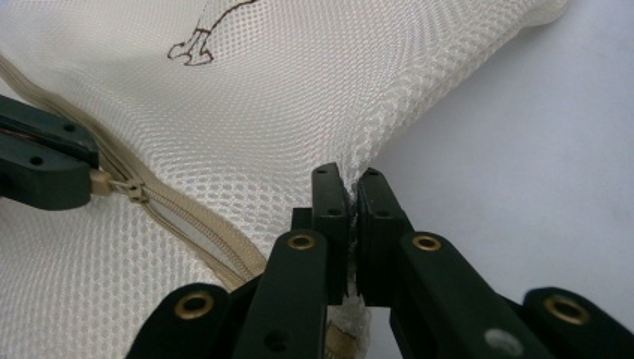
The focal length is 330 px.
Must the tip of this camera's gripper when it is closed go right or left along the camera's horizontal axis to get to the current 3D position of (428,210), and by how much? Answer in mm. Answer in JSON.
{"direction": "right", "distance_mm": 42}

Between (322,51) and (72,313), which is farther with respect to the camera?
(322,51)

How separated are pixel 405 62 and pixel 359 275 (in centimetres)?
11.8

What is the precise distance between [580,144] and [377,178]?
0.409 feet

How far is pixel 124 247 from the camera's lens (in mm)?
111

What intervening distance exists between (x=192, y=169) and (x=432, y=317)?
96 millimetres

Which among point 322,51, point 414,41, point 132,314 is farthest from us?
point 322,51

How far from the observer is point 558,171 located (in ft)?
0.491

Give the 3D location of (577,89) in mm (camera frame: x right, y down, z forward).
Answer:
(139, -48, 171)

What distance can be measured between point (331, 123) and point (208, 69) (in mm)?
96

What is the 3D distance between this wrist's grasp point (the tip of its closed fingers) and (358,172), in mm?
15

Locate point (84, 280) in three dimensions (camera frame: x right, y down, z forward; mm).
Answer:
(-80, 35, 112)

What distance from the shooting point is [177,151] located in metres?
0.130

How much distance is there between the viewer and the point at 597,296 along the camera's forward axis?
0.123 m

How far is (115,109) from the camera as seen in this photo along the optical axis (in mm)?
161

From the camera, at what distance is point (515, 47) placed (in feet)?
0.626

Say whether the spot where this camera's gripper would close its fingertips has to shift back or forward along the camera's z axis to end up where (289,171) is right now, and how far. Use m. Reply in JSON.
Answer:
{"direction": "forward", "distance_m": 0.025}

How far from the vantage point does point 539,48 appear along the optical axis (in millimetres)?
188

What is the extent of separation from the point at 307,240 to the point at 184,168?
0.226ft

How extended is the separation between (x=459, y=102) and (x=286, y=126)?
95 millimetres

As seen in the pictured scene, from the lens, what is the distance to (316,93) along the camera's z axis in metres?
0.180

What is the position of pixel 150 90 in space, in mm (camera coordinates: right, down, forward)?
(-97, -52, 189)

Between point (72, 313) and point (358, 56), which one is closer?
point (72, 313)

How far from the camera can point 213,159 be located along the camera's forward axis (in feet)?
0.423

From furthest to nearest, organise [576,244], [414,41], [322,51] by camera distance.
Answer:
[322,51] → [414,41] → [576,244]

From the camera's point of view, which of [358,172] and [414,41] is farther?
[414,41]

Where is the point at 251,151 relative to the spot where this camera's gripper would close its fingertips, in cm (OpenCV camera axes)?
(-3.9, -1.9, 3.9)
